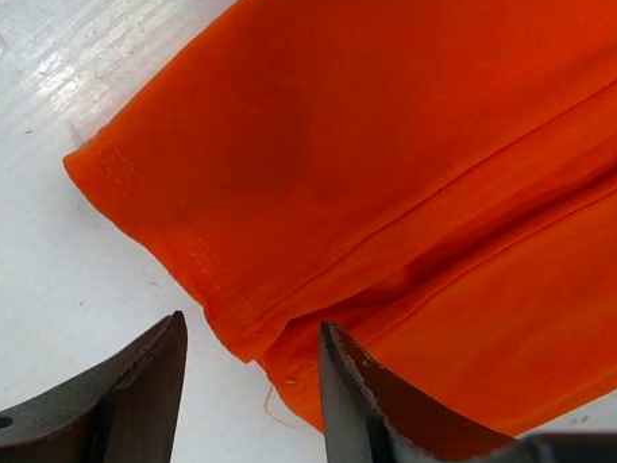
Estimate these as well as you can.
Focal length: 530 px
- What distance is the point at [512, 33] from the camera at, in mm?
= 174
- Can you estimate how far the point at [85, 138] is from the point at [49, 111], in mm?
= 14
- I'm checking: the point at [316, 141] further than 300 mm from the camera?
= no
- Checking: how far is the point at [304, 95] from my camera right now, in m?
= 0.168
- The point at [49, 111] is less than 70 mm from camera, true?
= no
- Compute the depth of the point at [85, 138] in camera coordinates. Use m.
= 0.177
